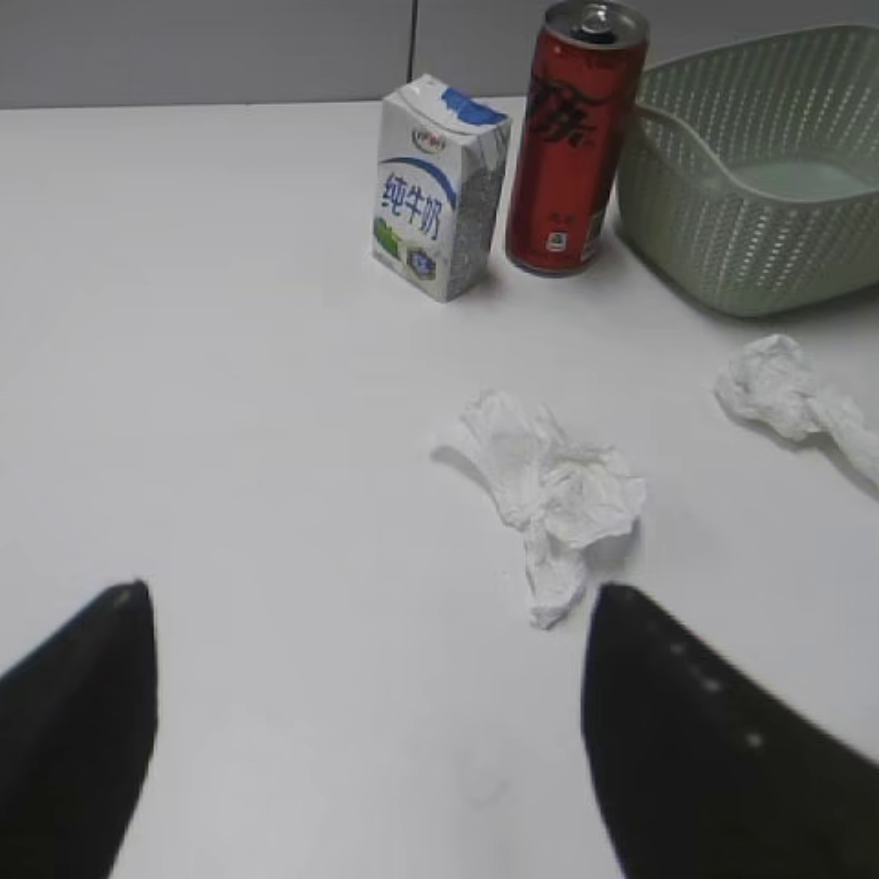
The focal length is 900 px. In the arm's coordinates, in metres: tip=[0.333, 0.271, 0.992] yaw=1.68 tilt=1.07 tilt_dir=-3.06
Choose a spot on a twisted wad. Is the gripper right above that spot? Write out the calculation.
Twisted wad: at (823, 420)
Spot straight below the gripper: below the picture
Offset right in the picture ~ 0.240 m
Offset up in the picture ~ 0.240 m
Picture right, in the arm's axes = (cos(yaw), sin(yaw)) = (cos(1.68), sin(1.68)) = (-0.109, 0.994)
Picture up, in the arm's axes = (-sin(yaw), cos(yaw)) = (-0.994, -0.109)
Move = offset right * picture right + offset up * picture up = 0.240 * (-0.109, 0.994) + 0.240 * (-0.994, -0.109) = (-0.265, 0.212) m
New position = tip + move = (0.333, 0.271) + (-0.265, 0.212) = (0.068, 0.483) m
Distance to move = sqrt((-0.265)**2 + 0.212**2) = 0.339 m
Lined up (within 0.02 m)? 0.339 >= 0.02, so no
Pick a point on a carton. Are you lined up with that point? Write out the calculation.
Carton: at (436, 187)
Spot straight below the gripper: below the picture
Offset right in the picture ~ 0.049 m
Offset up in the picture ~ 0.365 m
Picture right, in the arm's axes = (cos(yaw), sin(yaw)) = (cos(1.68), sin(1.68)) = (-0.109, 0.994)
Picture up, in the arm's axes = (-sin(yaw), cos(yaw)) = (-0.994, -0.109)
Move = offset right * picture right + offset up * picture up = 0.049 * (-0.109, 0.994) + 0.365 * (-0.994, -0.109) = (-0.368, 0.009) m
New position = tip + move = (0.333, 0.271) + (-0.368, 0.009) = (-0.035, 0.280) m
Distance to move = sqrt((-0.368)**2 + 0.009**2) = 0.368 m
Lined up (within 0.02 m)? 0.368 >= 0.02, so no
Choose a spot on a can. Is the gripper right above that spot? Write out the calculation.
Can: at (572, 138)
Spot straight below the gripper: below the picture
Offset right in the picture ~ 0.119 m
Offset up in the picture ~ 0.379 m
Picture right, in the arm's axes = (cos(yaw), sin(yaw)) = (cos(1.68), sin(1.68)) = (-0.109, 0.994)
Picture up, in the arm's axes = (-sin(yaw), cos(yaw)) = (-0.994, -0.109)
Move = offset right * picture right + offset up * picture up = 0.119 * (-0.109, 0.994) + 0.379 * (-0.994, -0.109) = (-0.390, 0.077) m
New position = tip + move = (0.333, 0.271) + (-0.390, 0.077) = (-0.057, 0.348) m
Distance to move = sqrt((-0.390)**2 + 0.077**2) = 0.398 m
Lined up (within 0.02 m)? 0.398 >= 0.02, so no
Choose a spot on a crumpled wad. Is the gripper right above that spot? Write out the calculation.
Crumpled wad: at (552, 489)
Spot straight below the gripper: below the picture
Offset right in the picture ~ 0.101 m
Offset up in the picture ~ 0.193 m
Picture right, in the arm's axes = (cos(yaw), sin(yaw)) = (cos(1.68), sin(1.68)) = (-0.109, 0.994)
Picture up, in the arm's axes = (-sin(yaw), cos(yaw)) = (-0.994, -0.109)
Move = offset right * picture right + offset up * picture up = 0.101 * (-0.109, 0.994) + 0.193 * (-0.994, -0.109) = (-0.203, 0.079) m
New position = tip + move = (0.333, 0.271) + (-0.203, 0.079) = (0.130, 0.350) m
Distance to move = sqrt((-0.203)**2 + 0.079**2) = 0.218 m
Lined up (within 0.02 m)? 0.218 >= 0.02, so no
